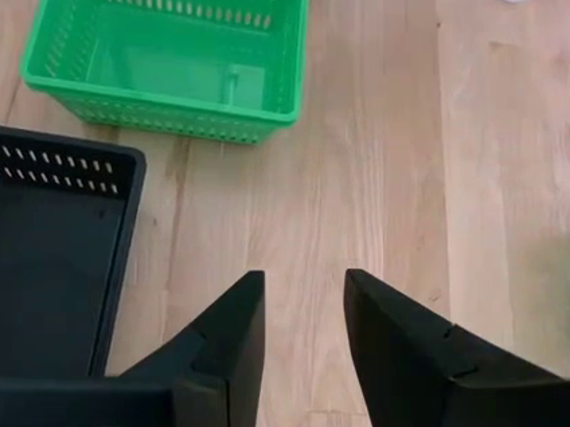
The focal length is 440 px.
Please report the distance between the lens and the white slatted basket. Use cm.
not found

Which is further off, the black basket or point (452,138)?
point (452,138)

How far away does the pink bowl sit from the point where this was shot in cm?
not in frame

